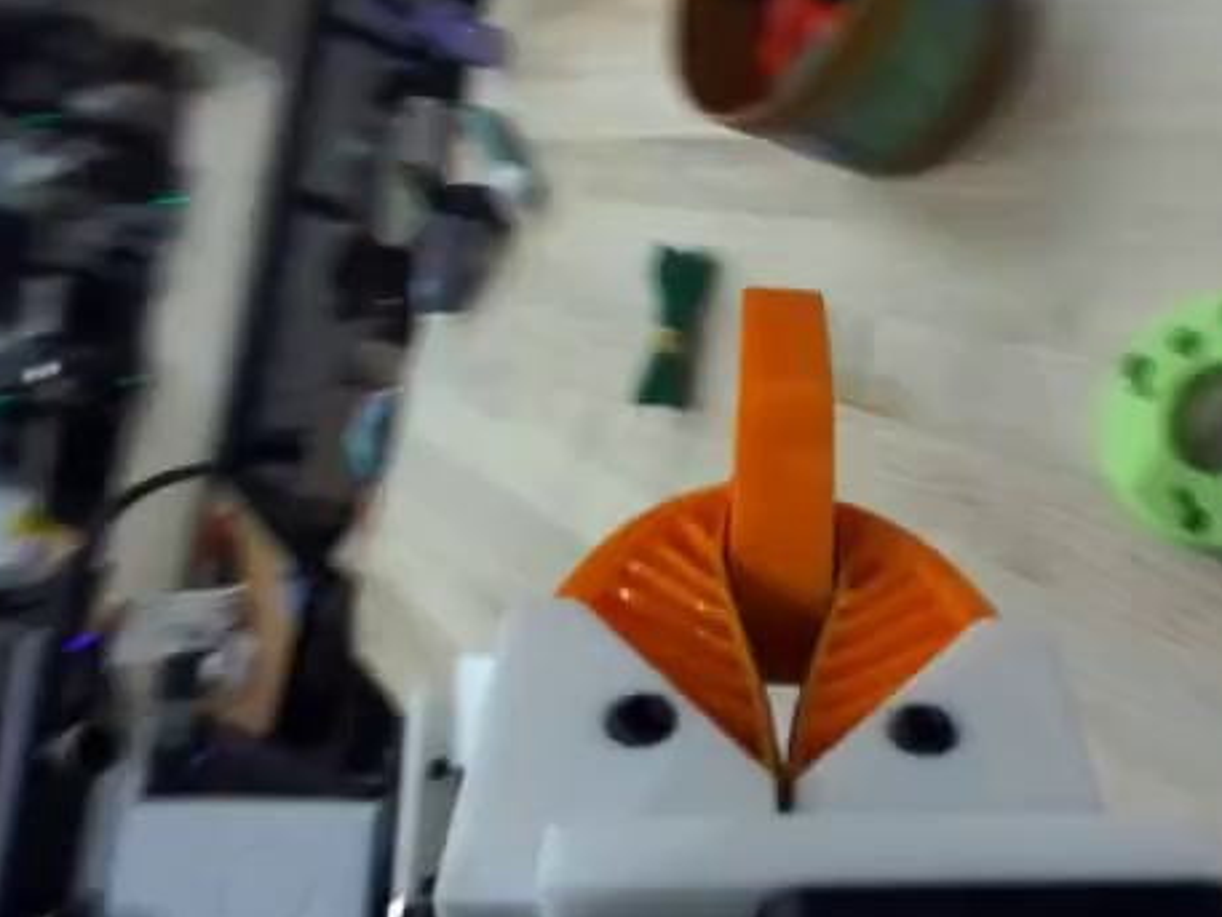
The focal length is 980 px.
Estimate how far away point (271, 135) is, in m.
1.894
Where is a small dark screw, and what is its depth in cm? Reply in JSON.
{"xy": [921, 725], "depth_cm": 12.2}
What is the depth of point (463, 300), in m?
0.840
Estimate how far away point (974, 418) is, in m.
0.427
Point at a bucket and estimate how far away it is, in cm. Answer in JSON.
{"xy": [873, 105], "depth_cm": 41.6}
